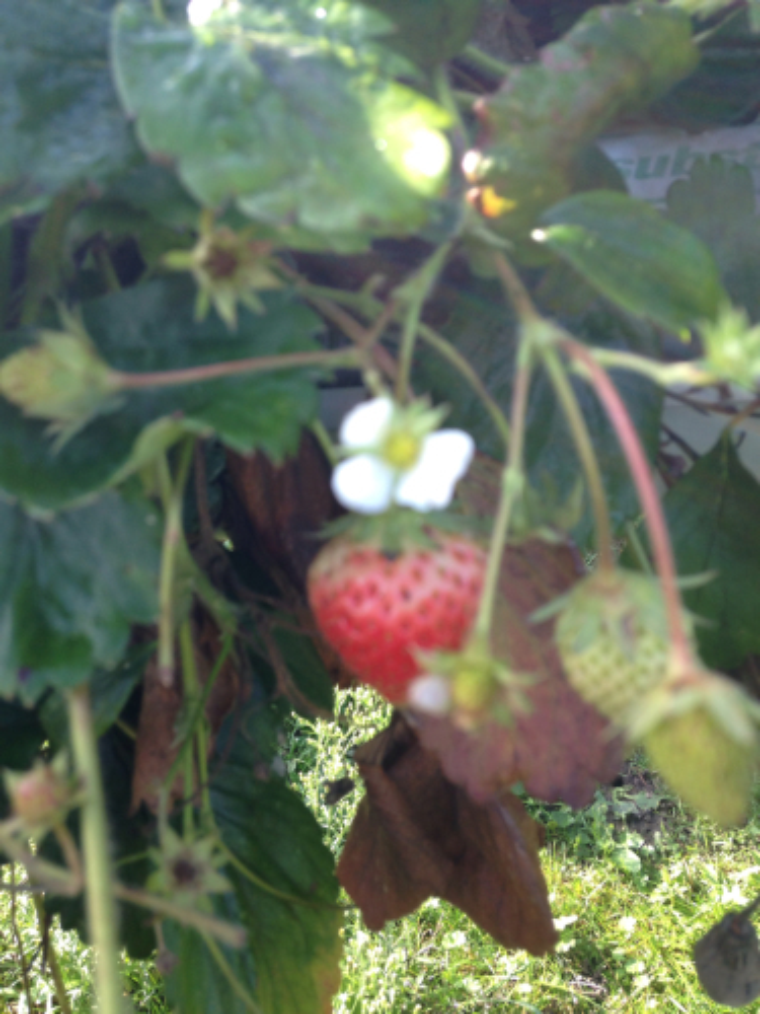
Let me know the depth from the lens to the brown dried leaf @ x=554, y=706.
Somewhere near 254 mm.
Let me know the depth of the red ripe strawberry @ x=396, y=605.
Somewhere near 243 mm.
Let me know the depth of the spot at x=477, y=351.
Somewhere near 284 mm.
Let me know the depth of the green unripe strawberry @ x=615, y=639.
Somewhere near 207 mm.
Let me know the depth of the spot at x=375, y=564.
Somewhere near 244 mm.
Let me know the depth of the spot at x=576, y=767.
Somewhere near 262 mm.
